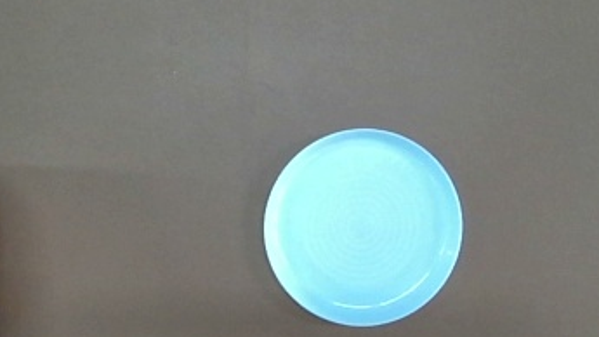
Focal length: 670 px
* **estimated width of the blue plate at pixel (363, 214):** 185 millimeters.
